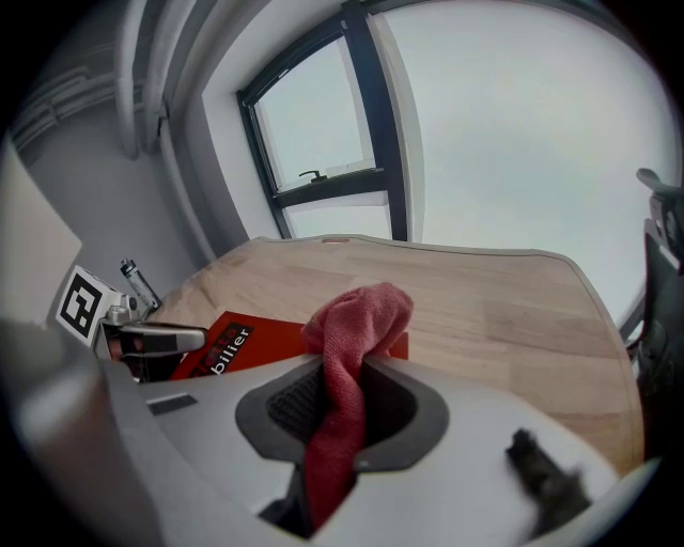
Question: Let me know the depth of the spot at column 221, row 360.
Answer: 13.4 cm

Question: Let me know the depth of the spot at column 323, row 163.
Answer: 82.5 cm

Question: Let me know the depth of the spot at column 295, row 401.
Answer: 6.3 cm

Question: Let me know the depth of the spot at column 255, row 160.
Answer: 91.7 cm

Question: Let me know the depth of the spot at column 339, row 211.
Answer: 92.7 cm

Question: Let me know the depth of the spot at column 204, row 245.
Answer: 121.1 cm

